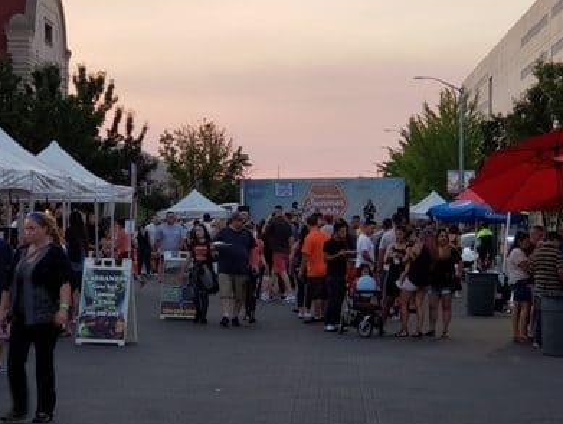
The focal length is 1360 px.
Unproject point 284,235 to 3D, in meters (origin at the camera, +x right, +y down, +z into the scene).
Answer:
(0.06, 0.52, 29.49)

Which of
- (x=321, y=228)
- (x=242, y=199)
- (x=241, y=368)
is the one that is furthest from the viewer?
(x=242, y=199)

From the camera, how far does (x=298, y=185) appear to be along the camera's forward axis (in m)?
42.1

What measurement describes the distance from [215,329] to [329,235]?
3683mm

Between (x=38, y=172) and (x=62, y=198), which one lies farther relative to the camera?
(x=62, y=198)

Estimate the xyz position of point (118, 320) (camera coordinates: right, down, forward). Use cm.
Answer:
(-228, 152, 1889)

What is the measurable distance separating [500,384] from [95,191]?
48.6 feet

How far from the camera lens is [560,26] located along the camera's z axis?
7632cm

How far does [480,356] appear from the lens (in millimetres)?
18274

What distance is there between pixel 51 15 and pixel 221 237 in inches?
2248

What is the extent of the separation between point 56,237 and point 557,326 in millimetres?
7676

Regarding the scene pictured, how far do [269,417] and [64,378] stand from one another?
3.63m

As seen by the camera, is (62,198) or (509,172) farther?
(62,198)

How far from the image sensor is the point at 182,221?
5063 centimetres

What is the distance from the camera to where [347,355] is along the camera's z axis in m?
18.1

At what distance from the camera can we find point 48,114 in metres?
48.7

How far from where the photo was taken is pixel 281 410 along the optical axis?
12456mm

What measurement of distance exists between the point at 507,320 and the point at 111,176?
29591 millimetres

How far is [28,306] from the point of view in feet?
37.3

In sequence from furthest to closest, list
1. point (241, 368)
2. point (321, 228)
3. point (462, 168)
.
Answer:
point (462, 168) > point (321, 228) > point (241, 368)

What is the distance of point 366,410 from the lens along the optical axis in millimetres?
12579

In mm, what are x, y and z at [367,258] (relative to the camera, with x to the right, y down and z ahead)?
(1487, 807, 23401)

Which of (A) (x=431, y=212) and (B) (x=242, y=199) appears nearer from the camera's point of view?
(A) (x=431, y=212)
